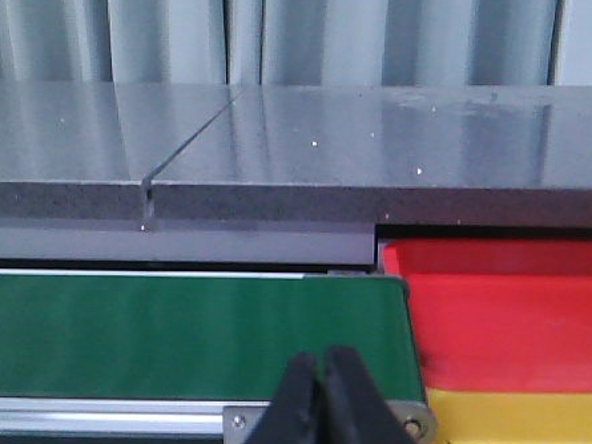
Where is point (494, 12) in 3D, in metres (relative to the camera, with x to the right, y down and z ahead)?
(0.353, -0.373, 1.162)

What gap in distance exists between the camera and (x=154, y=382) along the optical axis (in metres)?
0.37

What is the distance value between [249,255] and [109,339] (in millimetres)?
266

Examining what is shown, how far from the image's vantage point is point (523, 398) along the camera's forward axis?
0.41m

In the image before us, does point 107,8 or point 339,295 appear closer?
point 339,295

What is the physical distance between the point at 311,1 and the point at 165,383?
0.96 m

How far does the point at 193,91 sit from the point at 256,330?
772 millimetres

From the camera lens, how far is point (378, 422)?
0.281 feet

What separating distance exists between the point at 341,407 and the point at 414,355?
0.31m

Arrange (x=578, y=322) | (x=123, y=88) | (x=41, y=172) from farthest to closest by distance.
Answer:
(x=123, y=88), (x=41, y=172), (x=578, y=322)

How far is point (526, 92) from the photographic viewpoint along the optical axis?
3.581 ft

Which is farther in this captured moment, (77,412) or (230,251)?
(230,251)

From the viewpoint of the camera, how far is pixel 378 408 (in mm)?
89

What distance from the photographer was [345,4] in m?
1.18

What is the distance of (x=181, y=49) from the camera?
120.2cm

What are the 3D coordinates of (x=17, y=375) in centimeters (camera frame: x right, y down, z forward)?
(-15.6, 8.6, 37.6)

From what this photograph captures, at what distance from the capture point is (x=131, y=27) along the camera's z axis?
1.20 m

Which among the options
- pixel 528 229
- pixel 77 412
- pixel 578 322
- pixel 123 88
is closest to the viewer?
pixel 77 412

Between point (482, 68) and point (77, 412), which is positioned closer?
point (77, 412)

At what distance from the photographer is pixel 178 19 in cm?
118.1

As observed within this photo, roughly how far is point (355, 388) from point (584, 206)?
562mm

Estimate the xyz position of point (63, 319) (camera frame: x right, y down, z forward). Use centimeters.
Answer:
(-15.2, 6.4, 43.6)

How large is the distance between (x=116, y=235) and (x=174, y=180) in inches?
3.44
